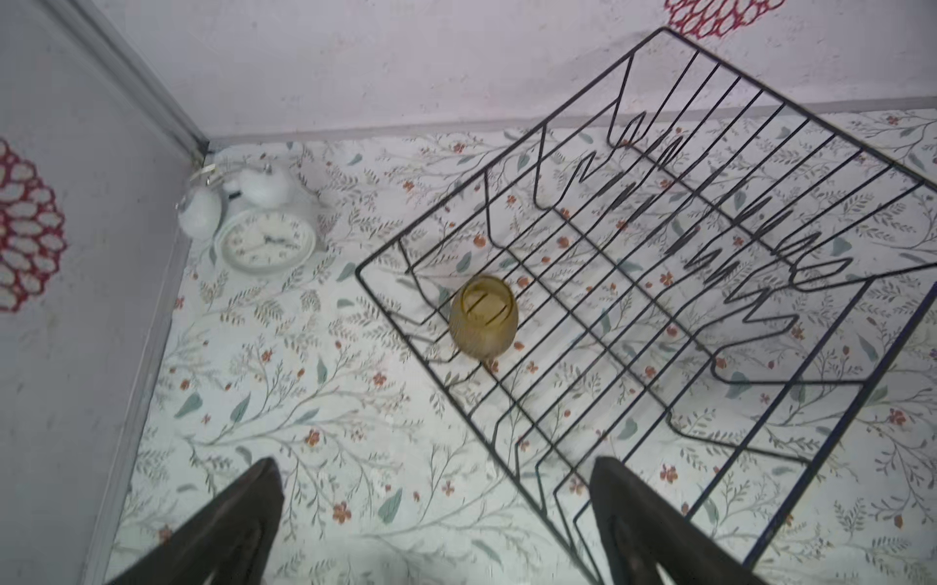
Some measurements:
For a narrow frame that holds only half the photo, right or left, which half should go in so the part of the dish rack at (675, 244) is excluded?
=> left
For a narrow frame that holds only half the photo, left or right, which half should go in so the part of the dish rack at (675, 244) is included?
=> right
